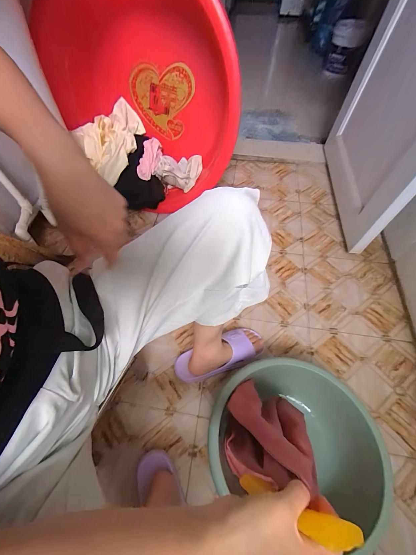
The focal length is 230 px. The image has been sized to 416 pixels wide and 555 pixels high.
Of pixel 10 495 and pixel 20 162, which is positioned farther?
pixel 20 162

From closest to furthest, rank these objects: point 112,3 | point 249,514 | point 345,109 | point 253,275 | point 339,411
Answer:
point 249,514
point 253,275
point 339,411
point 112,3
point 345,109

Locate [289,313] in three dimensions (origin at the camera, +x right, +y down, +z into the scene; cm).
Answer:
(25.7, 12.5, 74.9)

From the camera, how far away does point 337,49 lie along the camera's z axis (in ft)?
5.763

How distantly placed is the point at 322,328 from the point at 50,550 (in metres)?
0.732

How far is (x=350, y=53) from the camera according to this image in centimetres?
170.1

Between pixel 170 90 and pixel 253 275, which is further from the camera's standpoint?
pixel 170 90

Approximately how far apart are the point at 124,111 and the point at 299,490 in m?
1.173

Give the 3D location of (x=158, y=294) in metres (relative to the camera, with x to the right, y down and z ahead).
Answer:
(-0.083, 0.032, 0.367)

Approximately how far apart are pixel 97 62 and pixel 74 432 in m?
1.211

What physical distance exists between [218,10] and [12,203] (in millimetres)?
814

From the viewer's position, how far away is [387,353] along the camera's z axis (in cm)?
67.3

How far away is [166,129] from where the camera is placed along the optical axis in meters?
0.958

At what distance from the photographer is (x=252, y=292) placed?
1.468ft

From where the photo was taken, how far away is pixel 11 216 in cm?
78.7

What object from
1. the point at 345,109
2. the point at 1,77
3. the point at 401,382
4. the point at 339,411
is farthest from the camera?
the point at 345,109

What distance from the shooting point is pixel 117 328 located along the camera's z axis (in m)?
0.377

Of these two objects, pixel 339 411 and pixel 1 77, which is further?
pixel 339 411

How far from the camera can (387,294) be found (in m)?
0.790

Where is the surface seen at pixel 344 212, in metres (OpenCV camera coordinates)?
(0.527, -0.240, 0.955)

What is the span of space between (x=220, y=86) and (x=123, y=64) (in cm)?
40.2

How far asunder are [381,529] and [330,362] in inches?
13.43

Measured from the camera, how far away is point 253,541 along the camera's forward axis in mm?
188
